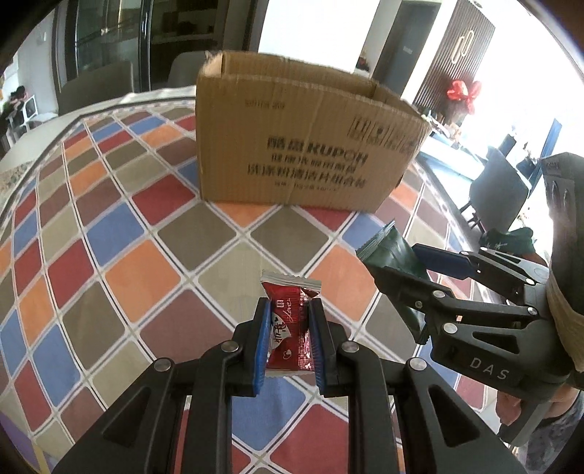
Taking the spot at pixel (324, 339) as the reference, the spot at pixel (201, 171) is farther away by 124 millimeters.
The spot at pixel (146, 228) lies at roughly 211 millimeters from the camera.
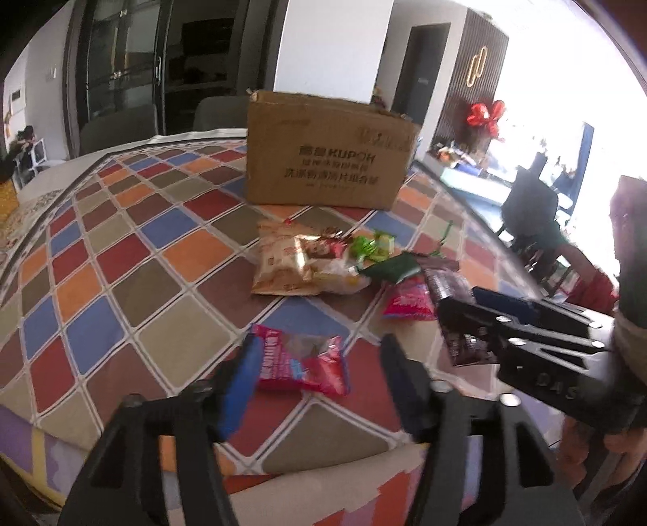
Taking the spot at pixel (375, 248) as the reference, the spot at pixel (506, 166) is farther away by 2050 millimeters.
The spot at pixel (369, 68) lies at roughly 1090 millimeters from the camera.
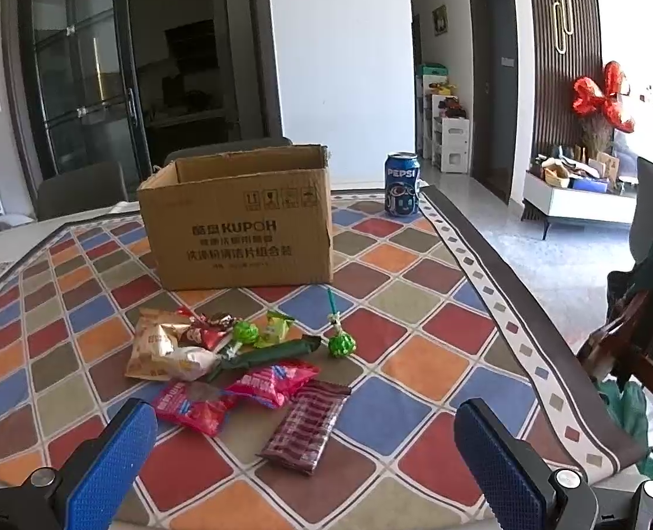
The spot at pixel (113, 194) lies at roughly 971 millimeters from the camera.
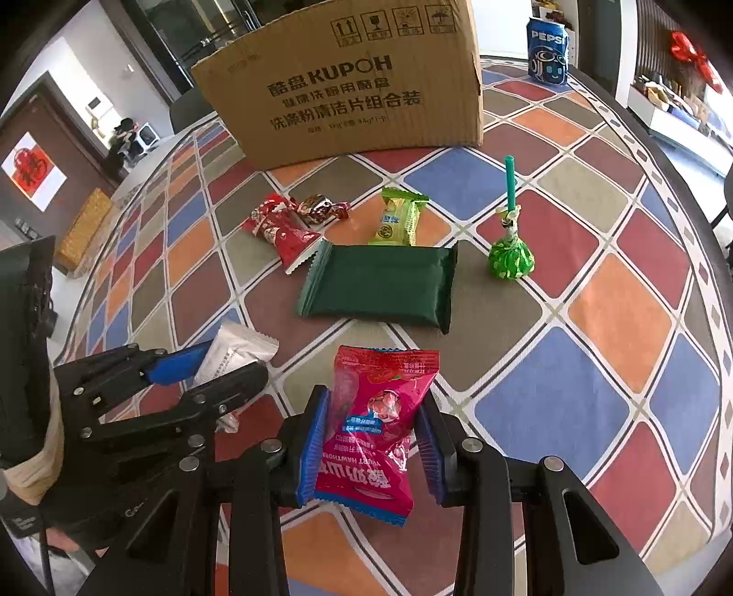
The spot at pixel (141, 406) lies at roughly 179 millimeters from the camera.
